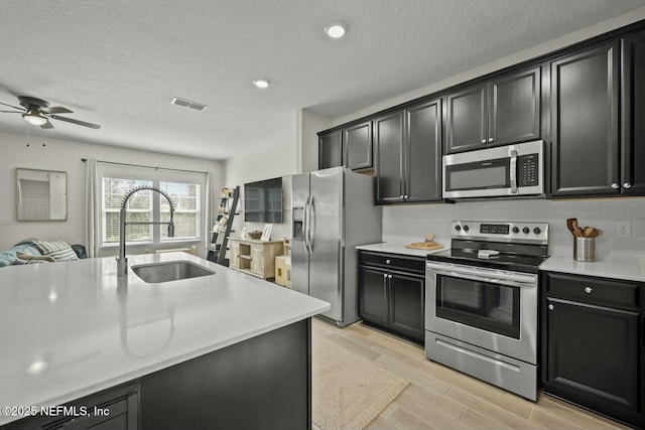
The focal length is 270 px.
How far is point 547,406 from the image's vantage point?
6.04 feet

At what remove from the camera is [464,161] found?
8.25ft

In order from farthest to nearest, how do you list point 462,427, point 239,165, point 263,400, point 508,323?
point 239,165
point 508,323
point 462,427
point 263,400

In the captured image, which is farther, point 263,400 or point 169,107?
point 169,107

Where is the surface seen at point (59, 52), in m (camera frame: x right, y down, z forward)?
(-2.32, -1.43, 2.42)

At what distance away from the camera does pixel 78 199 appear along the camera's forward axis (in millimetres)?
5168

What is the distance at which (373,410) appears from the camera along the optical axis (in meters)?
1.81

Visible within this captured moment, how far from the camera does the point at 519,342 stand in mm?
1949

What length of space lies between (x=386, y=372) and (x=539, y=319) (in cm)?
118

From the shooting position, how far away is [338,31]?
85.4 inches

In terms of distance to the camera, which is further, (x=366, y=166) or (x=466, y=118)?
(x=366, y=166)

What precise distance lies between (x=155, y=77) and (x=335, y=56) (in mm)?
1886

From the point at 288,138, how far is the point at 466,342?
14.0 ft

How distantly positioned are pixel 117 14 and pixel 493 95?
3.02m

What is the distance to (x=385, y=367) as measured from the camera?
2.31 metres

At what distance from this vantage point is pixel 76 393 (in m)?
0.59

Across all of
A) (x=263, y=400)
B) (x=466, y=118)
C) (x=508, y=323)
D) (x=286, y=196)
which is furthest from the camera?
(x=286, y=196)

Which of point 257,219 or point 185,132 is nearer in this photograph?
point 185,132

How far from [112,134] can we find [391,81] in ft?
15.6

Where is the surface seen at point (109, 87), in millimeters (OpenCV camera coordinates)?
(-2380, -1429, 3055)

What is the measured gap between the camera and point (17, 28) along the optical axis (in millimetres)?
2100

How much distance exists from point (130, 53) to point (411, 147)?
2.82 metres

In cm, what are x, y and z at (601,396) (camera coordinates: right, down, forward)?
(174, 113, 171)
